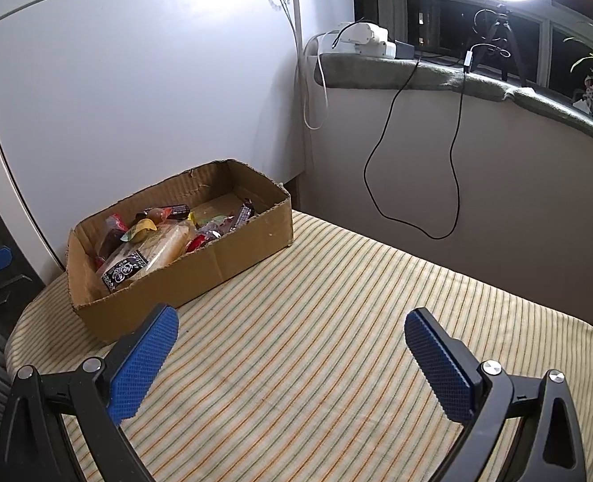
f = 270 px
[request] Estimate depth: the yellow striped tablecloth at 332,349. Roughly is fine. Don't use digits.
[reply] Two hundred twenty-three millimetres.
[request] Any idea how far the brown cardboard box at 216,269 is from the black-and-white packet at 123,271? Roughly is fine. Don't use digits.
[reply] Ninety-four millimetres.
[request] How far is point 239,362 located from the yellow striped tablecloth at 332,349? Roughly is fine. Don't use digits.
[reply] Eighty millimetres.
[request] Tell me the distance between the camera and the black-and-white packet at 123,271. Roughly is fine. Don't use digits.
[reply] Two hundred twenty-one millimetres.
